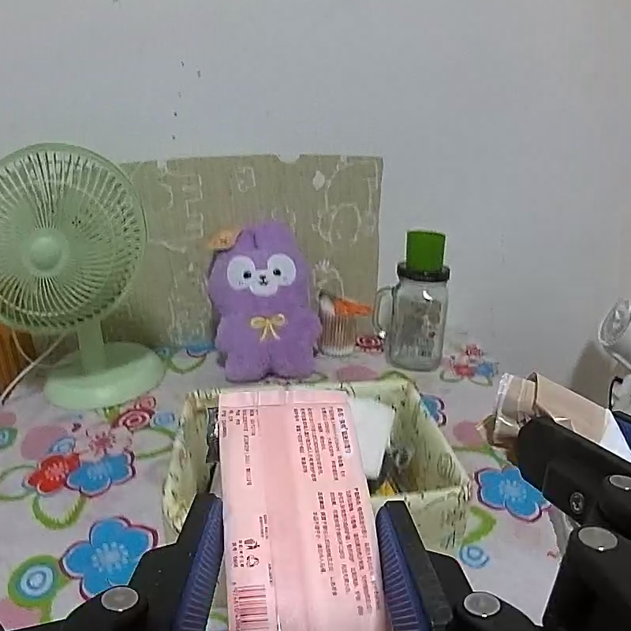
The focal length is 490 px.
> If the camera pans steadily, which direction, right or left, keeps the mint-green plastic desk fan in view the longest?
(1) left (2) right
(1)
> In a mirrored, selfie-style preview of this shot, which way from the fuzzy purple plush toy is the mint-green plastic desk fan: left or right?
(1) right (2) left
(1)
